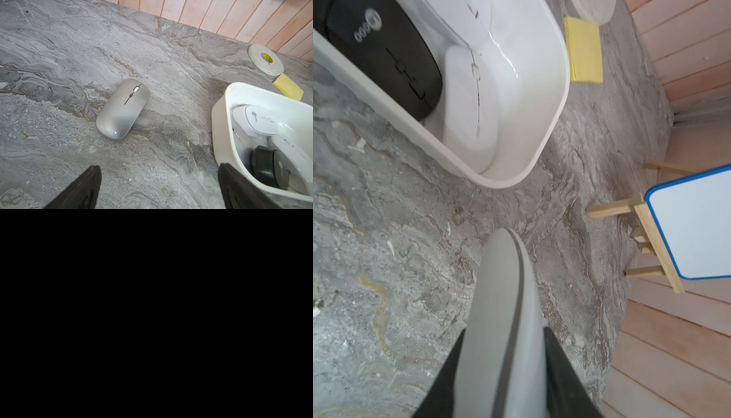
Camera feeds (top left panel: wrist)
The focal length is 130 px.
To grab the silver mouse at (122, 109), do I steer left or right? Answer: left
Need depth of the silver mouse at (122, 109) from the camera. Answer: 210 mm
